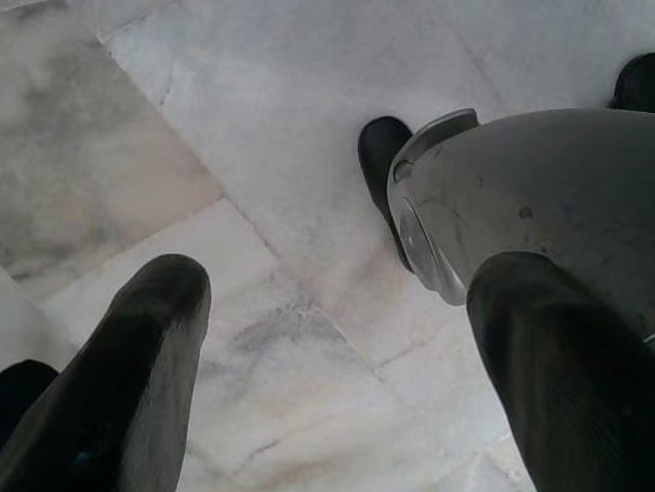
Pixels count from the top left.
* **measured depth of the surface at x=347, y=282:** 24 inches
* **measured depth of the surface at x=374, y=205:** 23 inches
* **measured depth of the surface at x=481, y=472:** 27 inches
